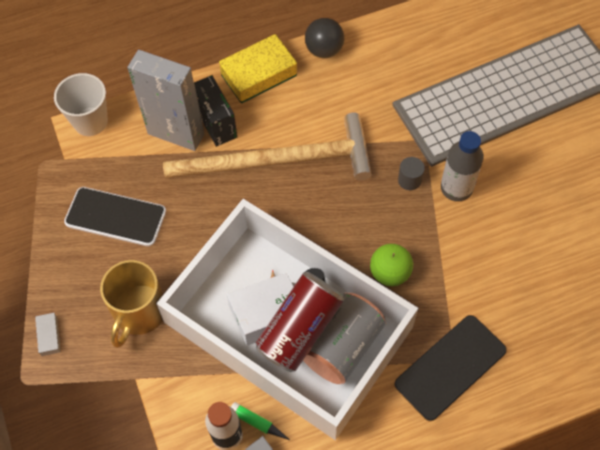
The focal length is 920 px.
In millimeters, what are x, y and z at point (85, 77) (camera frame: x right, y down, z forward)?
(-338, -233, 1445)

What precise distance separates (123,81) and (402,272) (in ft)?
4.52

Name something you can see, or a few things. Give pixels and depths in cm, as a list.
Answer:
- cup (82, 100): 148.6 cm

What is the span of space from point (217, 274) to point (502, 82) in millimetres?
565

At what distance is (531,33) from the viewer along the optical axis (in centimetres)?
156.1

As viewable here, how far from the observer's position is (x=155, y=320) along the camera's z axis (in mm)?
1309

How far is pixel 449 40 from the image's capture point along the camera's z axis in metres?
1.56

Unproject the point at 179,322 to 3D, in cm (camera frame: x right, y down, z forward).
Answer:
(-16.7, 13.5, 127.1)

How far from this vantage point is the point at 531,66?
4.966 ft

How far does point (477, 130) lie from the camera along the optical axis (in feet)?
4.78

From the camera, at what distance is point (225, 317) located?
133.5cm

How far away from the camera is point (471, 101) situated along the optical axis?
1.48m

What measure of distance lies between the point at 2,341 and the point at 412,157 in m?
1.19

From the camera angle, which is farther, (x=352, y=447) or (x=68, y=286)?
(x=68, y=286)

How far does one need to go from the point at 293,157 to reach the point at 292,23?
1.19 meters

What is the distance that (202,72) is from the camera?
153.5 centimetres

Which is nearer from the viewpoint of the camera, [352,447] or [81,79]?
[352,447]
